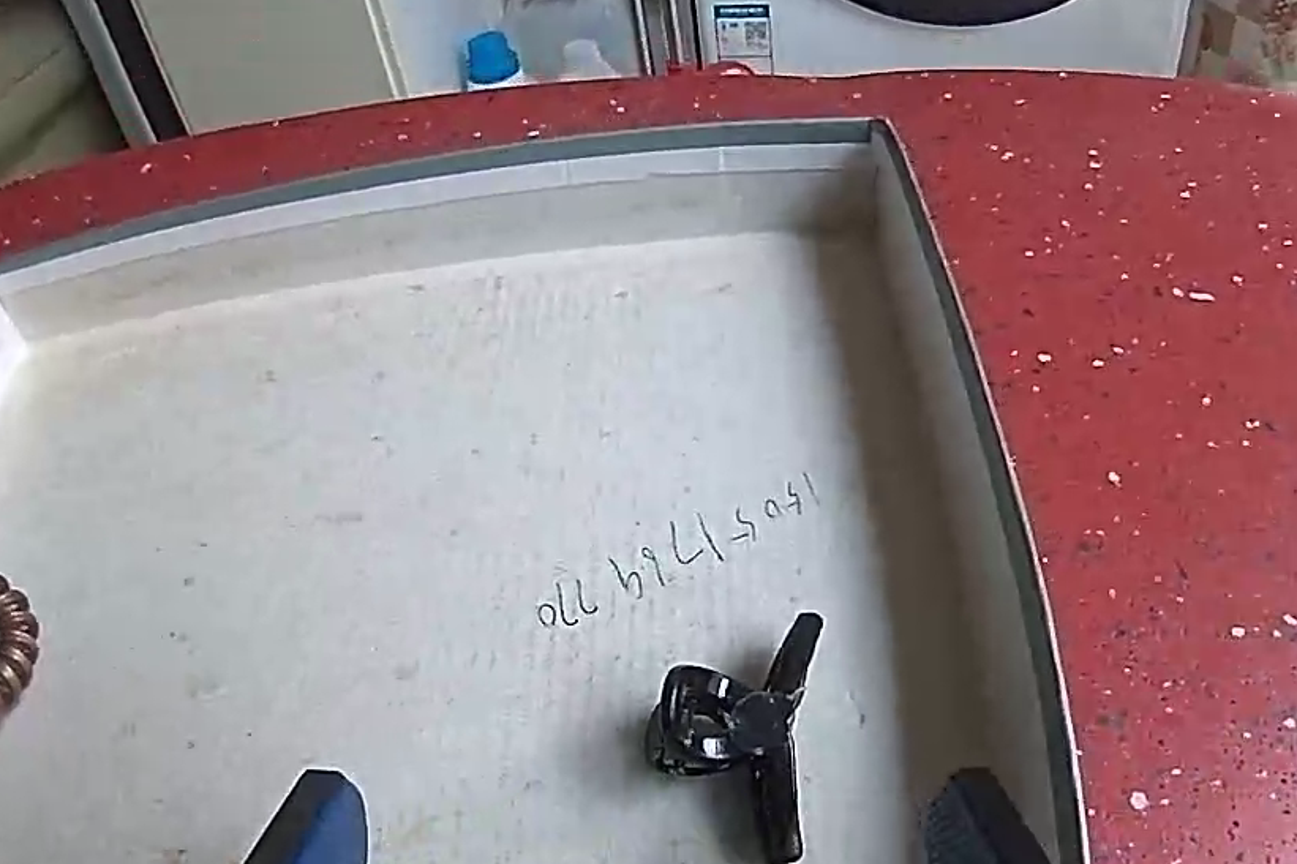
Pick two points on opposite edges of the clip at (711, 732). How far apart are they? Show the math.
True size ≈ 2.5 cm
Opposite edges: (648, 727), (793, 740)
Size in the image = √((793 - 648)² + (740 - 727)²) = 146 px
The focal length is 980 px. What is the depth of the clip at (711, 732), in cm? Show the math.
Distance from the camera = focal length × true size / size in the image = 980 × 2.5 / 146 = 16.8 cm
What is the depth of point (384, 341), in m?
0.248
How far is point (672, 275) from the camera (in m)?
0.248
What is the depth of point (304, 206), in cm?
24.8
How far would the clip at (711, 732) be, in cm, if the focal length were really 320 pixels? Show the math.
Distance from the camera = focal length × true size / size in the image = 320 × 2.5 / 146 = 5.5 cm
